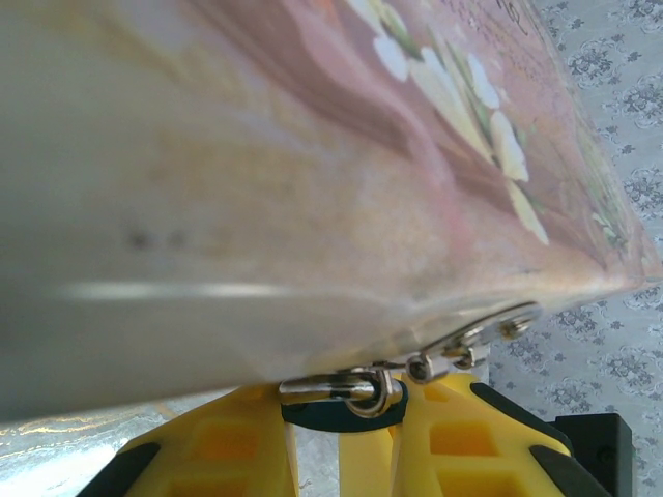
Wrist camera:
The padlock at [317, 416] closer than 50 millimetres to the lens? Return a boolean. false
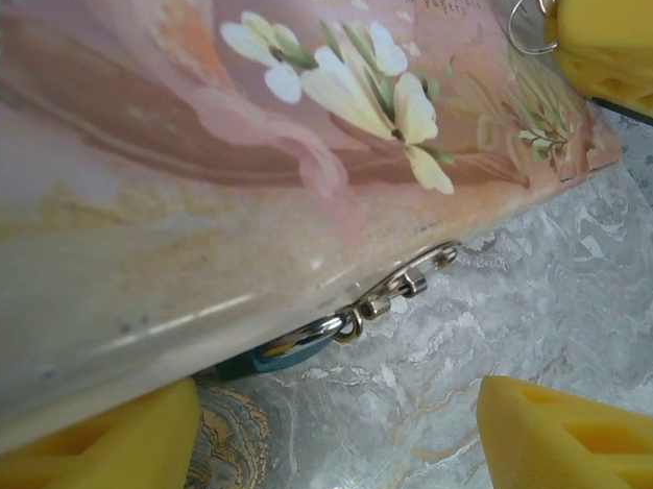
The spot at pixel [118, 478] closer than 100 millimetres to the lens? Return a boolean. true
